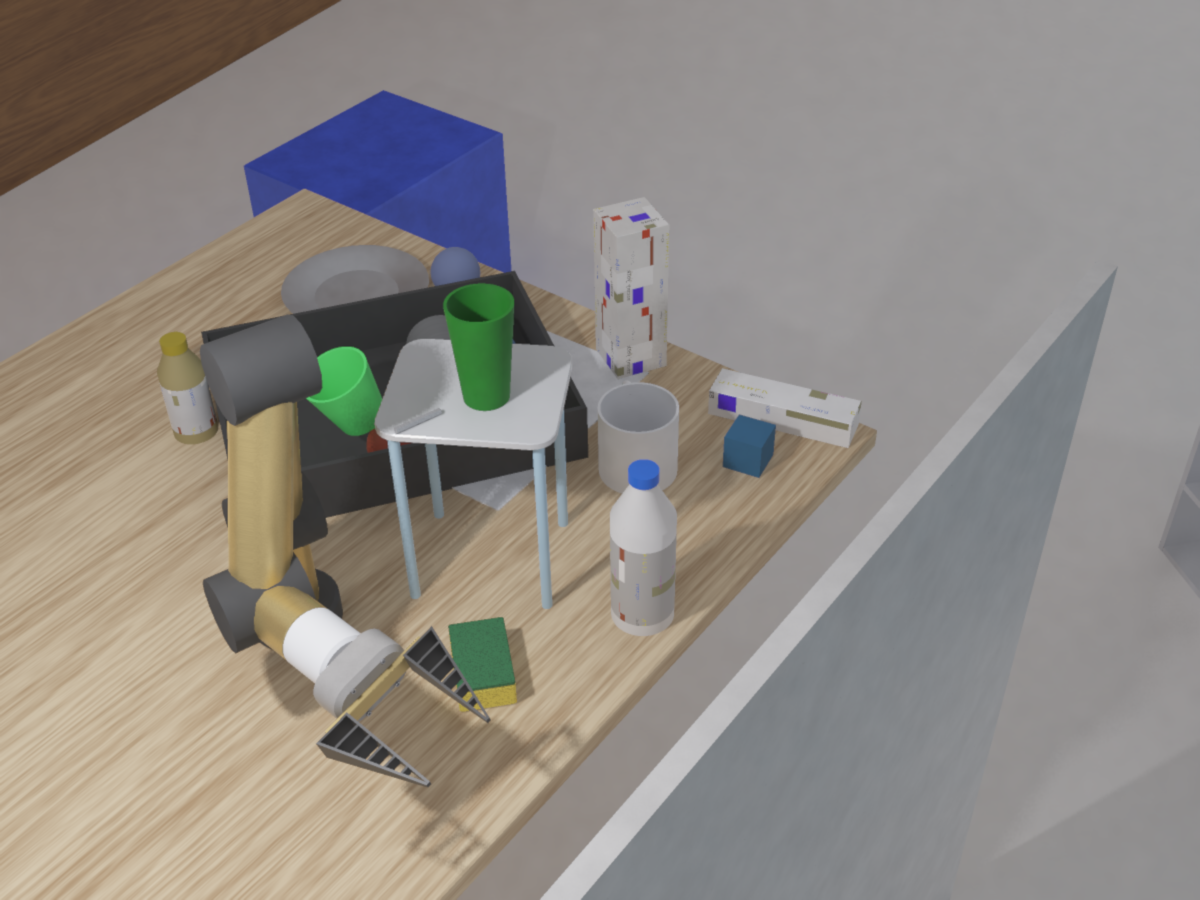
Is distance camera to the sponge @ (x=484, y=661) smaller than 0.8 metres? Return a boolean.
=> false
checking depth order, the surface at (x=217, y=240) or the mug @ (x=630, y=446) nearer the camera? Answer in a sentence.
=> The mug @ (x=630, y=446) is nearer.
The surface at (x=680, y=270) is less than 2.6 metres from camera, true? Return a boolean.
=> false
Work out how far the bottle @ (x=185, y=391) is from the camera's viewpoint. [meters] Tell me briefly.
=> Approximately 1.64 metres.
Estimate the distance that separates the mug @ (x=630, y=446) and the sponge @ (x=484, y=661). [meters] Tell me briefly.
=> About 0.31 metres.
what is distance of the surface at (x=658, y=604) to the camera
[meters] Answer in a sentence.
=> It's 1.42 metres away.
What distance separates the surface at (x=337, y=363) from the camera in meters? Answer in a sentence.
=> It's 1.61 metres away.
How far away does the surface at (x=558, y=514) sit from the point where this was shot in meters? Tell me briefly.
=> Depth: 1.56 metres.
